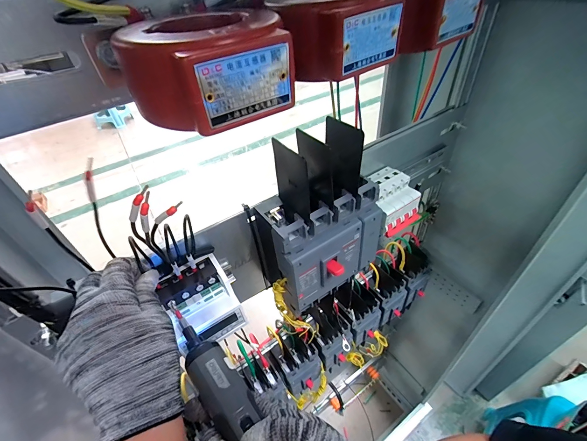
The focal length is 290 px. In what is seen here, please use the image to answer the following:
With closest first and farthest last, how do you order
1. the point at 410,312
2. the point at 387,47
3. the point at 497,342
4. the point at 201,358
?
the point at 387,47 < the point at 201,358 < the point at 410,312 < the point at 497,342

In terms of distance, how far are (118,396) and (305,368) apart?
0.412m

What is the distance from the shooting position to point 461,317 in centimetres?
74.5

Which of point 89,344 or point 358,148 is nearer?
point 89,344

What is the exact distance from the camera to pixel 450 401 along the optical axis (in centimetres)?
126.8

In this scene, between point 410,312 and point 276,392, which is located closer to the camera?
point 276,392

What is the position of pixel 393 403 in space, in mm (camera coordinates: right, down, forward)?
(415, 763, 1197)

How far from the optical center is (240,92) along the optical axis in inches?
5.42

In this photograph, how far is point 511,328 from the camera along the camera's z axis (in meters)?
1.029

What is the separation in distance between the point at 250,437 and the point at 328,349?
1.303 ft

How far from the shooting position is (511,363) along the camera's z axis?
44.05 inches

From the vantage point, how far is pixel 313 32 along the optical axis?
6.67 inches

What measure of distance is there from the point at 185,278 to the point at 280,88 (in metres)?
0.235

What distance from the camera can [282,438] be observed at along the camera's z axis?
0.633 feet

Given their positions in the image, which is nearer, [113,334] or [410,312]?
[113,334]

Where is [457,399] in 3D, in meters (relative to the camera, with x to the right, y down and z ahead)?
(0.719, 0.785, 1.260)

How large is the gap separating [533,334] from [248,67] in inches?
51.26

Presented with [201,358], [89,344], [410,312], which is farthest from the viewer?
[410,312]

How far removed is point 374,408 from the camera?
121.8 cm

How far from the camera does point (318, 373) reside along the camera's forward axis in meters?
0.590

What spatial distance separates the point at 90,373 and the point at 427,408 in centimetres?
125.6

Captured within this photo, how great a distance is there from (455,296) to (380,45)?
2.361ft

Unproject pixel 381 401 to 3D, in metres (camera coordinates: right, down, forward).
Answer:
(0.373, 0.764, 1.217)
